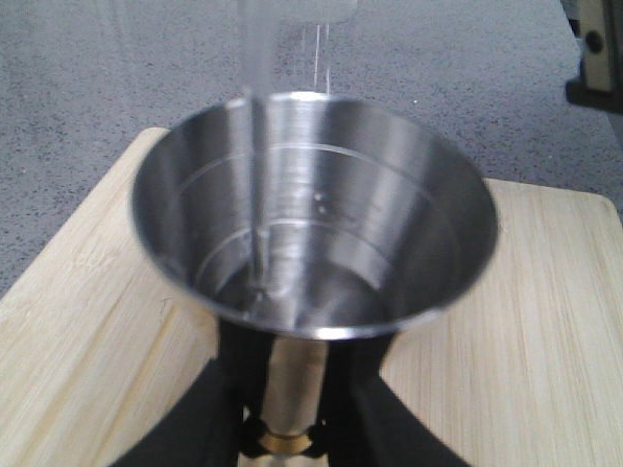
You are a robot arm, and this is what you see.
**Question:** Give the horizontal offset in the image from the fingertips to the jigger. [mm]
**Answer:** 5 millimetres right

